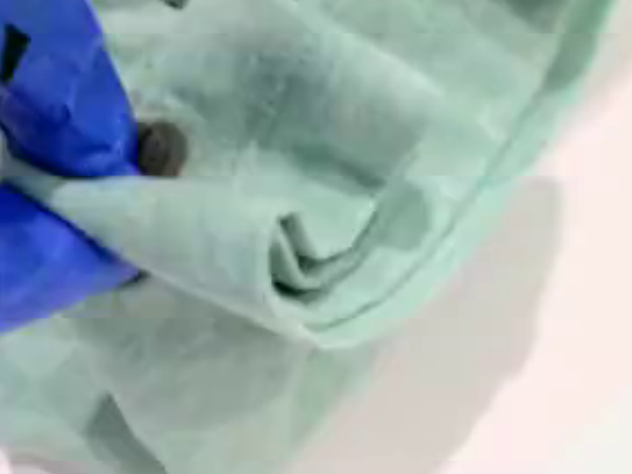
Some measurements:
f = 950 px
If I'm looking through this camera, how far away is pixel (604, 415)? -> approx. 18.4 cm
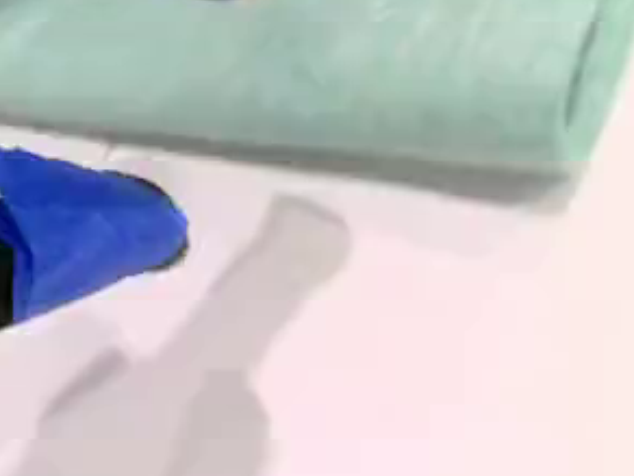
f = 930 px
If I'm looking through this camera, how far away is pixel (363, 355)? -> approx. 17.5 cm
